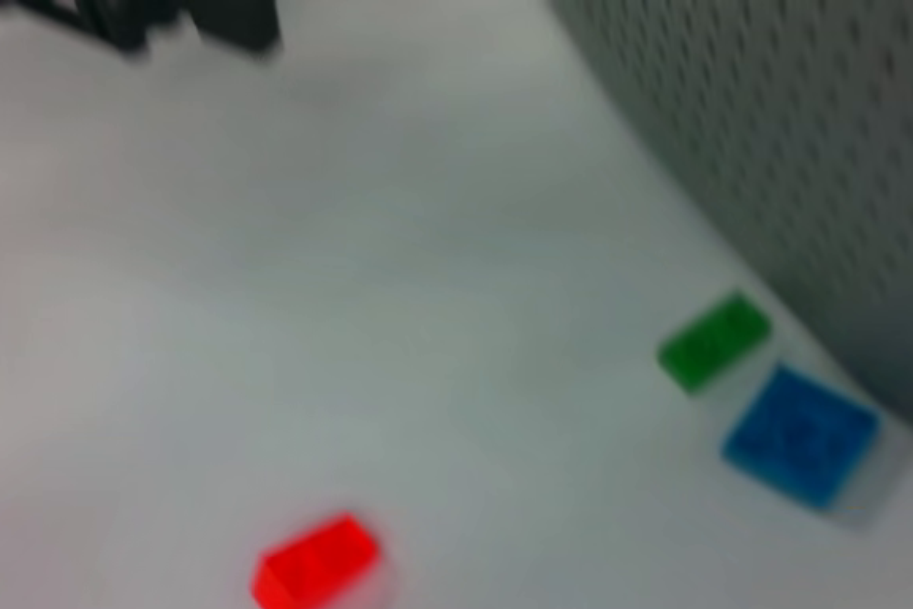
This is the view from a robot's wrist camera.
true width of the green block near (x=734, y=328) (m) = 0.017
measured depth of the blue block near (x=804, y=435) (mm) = 273
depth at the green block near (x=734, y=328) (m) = 0.289
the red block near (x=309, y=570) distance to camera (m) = 0.267
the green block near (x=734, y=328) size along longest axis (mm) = 32
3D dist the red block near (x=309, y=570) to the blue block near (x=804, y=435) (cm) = 14.4
